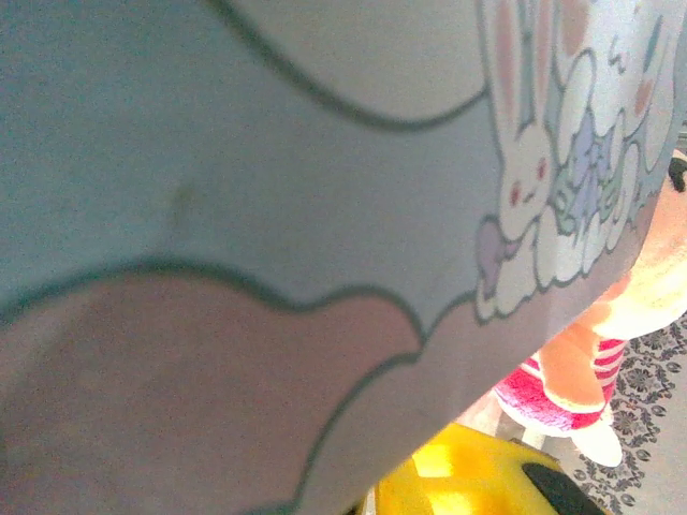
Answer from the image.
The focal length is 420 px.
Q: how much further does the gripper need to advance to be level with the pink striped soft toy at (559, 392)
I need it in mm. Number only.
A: 97
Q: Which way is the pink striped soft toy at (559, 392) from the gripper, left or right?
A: right
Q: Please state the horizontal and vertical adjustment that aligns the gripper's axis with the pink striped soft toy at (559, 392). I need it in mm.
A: 114 to the right; 85 down
